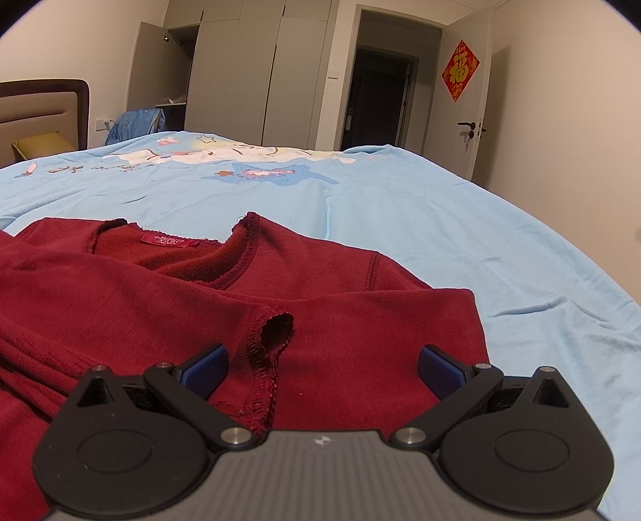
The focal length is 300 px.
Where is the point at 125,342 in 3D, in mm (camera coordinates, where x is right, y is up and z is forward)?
(-97, -31, 119)

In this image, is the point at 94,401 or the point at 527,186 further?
the point at 527,186

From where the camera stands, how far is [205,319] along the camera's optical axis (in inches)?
5.28

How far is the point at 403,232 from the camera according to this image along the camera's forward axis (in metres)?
0.34

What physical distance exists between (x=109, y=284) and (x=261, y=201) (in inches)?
10.58

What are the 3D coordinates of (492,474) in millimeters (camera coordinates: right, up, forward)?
(31, -37, 40)

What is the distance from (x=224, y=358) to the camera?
0.12 m

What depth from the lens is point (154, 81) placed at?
2.18 meters

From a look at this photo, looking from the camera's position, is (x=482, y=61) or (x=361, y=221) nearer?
(x=361, y=221)

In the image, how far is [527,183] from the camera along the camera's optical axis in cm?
157.8

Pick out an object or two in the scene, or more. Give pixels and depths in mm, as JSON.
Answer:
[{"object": "sleeve cuff", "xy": [277, 325], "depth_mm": 136}, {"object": "bed cover", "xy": [480, 240], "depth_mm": 351}]

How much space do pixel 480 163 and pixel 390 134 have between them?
6.584ft

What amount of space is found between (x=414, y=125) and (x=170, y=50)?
3111 mm

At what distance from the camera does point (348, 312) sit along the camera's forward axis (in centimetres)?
15.5

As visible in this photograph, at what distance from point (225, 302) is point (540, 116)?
2.16 metres

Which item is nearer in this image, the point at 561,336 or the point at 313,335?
the point at 313,335

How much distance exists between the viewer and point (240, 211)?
13.64 inches

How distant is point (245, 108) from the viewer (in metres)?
2.32
